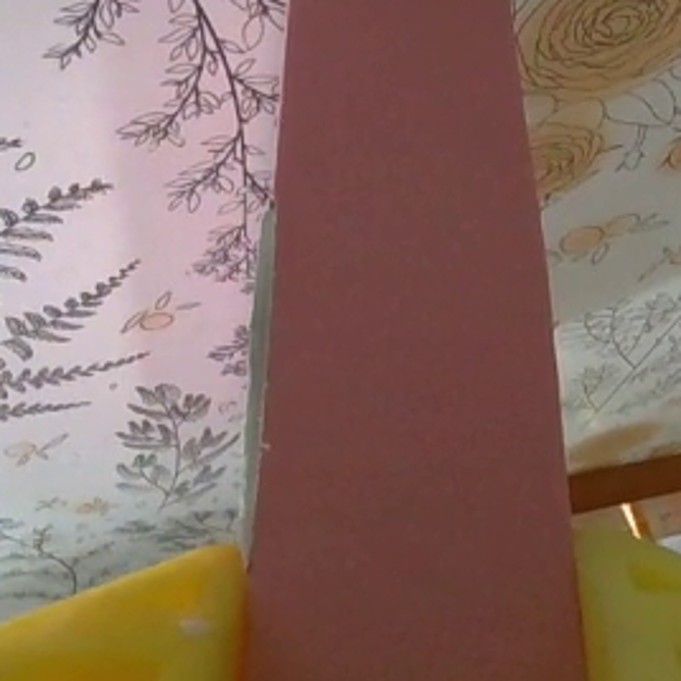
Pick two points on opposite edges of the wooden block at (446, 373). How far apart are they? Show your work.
Physical size ~ 2.6 cm
Opposite edges: (268, 373), (555, 373)
Size in the image = 555 - 268 = 287 px
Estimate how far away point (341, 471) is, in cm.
8.3
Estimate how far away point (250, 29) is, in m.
0.148
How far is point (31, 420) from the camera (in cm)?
24.8
